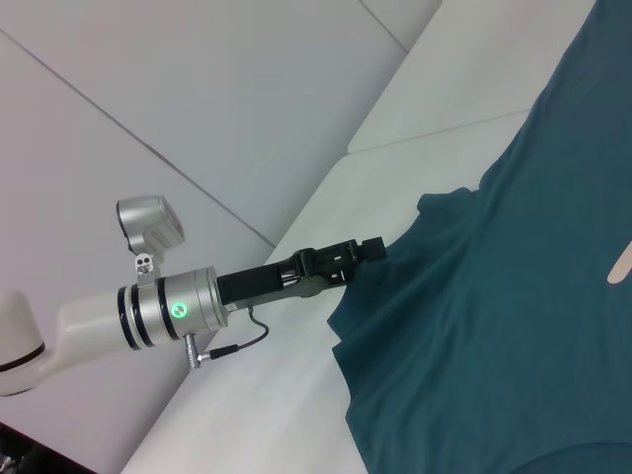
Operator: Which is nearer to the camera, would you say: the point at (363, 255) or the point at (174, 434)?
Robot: The point at (363, 255)
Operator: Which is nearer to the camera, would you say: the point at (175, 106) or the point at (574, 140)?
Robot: The point at (574, 140)
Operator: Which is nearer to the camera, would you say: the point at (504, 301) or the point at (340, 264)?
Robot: The point at (504, 301)
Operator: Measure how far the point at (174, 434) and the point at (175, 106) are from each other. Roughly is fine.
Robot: Around 46 centimetres
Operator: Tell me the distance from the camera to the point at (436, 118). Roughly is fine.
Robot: Around 74 centimetres
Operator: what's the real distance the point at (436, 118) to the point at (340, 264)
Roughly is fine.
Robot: Around 30 centimetres
